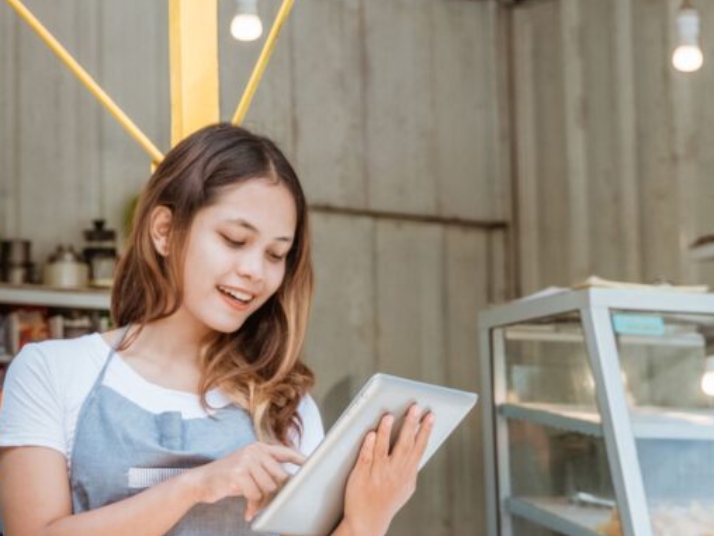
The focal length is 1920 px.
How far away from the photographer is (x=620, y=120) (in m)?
8.69

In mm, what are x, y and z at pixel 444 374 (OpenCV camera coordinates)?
(409, 497, 8936)

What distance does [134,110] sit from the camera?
8.37 meters

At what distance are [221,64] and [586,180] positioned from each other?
1.76 meters

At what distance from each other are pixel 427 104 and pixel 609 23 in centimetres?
95

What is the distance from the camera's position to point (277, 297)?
242 cm

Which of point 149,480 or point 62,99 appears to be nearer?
point 149,480

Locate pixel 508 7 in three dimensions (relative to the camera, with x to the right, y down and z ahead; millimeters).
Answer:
(734, -1263, 9348)

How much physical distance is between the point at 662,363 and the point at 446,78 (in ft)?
12.2

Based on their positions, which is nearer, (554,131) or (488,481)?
(488,481)

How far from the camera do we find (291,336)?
2.41 meters

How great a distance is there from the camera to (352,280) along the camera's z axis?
881 centimetres

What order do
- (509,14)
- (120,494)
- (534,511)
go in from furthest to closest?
(509,14) > (534,511) > (120,494)

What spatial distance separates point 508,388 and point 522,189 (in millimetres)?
3337

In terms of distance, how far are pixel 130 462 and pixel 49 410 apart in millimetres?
112

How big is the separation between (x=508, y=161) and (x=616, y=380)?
3.94m

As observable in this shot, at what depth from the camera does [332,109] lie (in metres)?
8.87

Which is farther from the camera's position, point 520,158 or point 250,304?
point 520,158

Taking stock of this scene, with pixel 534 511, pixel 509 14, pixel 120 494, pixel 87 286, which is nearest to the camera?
pixel 120 494

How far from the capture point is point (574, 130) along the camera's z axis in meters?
8.92

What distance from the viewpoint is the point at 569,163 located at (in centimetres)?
893

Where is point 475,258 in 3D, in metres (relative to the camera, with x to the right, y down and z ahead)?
(0.57, -0.05, 9.17)

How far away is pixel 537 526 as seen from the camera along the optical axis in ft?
19.1
